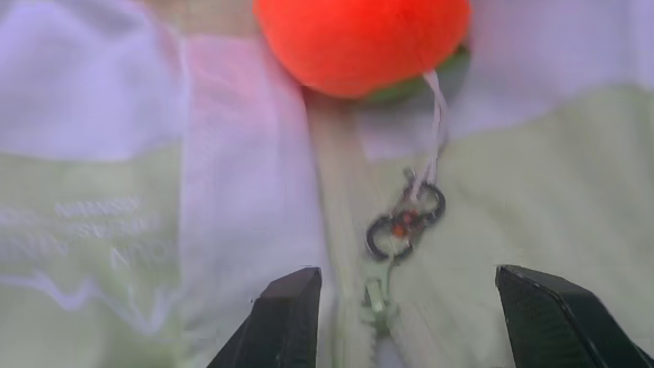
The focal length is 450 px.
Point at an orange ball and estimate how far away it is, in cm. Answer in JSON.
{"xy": [352, 36], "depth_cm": 12.8}
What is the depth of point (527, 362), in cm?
8.8
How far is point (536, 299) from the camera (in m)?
0.084
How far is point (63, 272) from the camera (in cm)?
11.2
